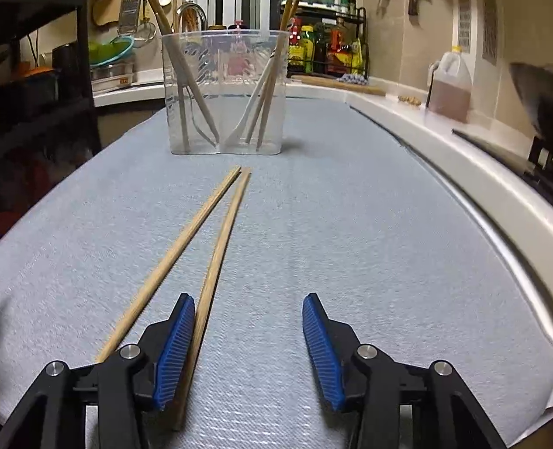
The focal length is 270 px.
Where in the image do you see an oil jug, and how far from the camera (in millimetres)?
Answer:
x=449, y=85, 611 millimeters
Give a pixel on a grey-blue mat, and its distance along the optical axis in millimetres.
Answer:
x=336, y=234, 194 millimeters
